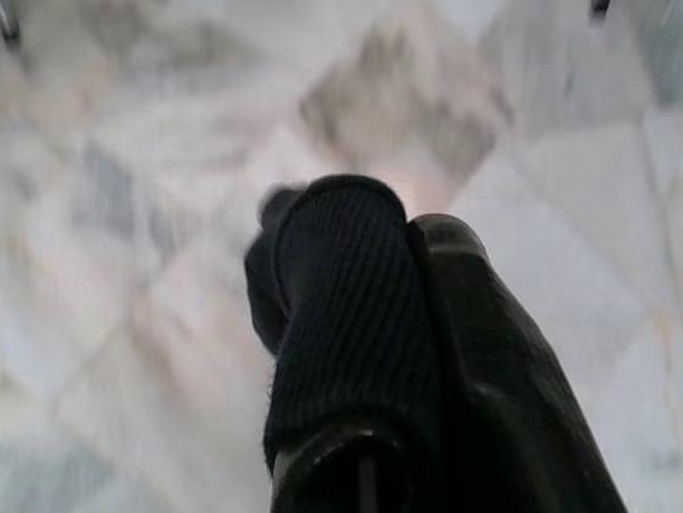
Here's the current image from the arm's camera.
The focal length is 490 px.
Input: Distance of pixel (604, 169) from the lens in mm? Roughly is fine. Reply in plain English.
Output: 789mm or so.
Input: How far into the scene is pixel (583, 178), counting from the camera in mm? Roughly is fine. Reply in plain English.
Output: Pixel (583, 178) sits about 781mm away.
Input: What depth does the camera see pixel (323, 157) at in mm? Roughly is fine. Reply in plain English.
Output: 788mm from the camera.
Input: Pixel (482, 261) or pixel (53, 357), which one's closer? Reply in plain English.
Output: Pixel (482, 261) is in front.
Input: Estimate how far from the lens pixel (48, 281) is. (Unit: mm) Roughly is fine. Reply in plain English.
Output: About 741mm.
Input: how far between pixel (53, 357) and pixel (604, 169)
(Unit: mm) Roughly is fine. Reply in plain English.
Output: Close to 884mm.
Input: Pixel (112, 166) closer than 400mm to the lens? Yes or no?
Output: no
